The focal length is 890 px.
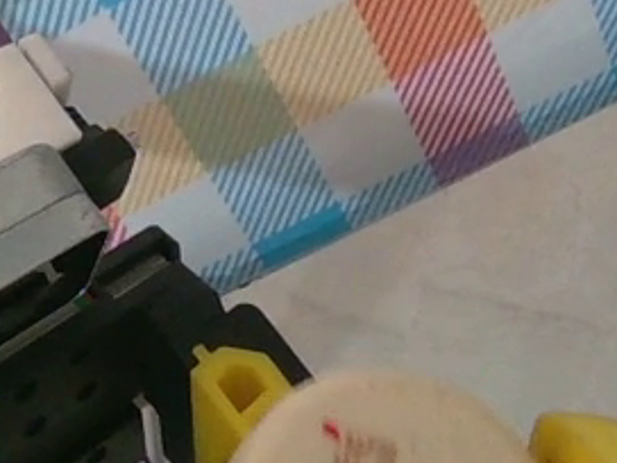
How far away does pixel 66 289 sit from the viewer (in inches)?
7.91

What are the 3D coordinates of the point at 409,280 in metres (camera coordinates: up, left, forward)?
(-0.035, -0.073, 0.689)

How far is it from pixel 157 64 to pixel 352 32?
160 millimetres

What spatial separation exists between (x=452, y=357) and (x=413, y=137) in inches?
9.37

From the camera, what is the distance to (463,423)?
0.297 feet

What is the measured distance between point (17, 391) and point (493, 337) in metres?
0.46

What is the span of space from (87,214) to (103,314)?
59 mm

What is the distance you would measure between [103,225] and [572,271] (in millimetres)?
509

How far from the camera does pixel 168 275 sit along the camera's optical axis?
0.23 m

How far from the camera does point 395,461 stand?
87 mm

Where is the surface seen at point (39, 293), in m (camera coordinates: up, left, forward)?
(-0.013, 0.057, 0.187)

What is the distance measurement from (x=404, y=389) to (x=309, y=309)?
619mm

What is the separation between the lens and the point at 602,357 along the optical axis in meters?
0.58

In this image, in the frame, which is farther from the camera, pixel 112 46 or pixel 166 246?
pixel 112 46

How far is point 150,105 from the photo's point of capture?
719 millimetres

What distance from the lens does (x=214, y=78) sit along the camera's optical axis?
71.7cm

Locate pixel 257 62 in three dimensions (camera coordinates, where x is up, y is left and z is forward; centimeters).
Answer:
(13.7, 4.2, 71.8)

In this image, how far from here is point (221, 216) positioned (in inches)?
31.38

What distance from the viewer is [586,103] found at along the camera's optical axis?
2.667 ft
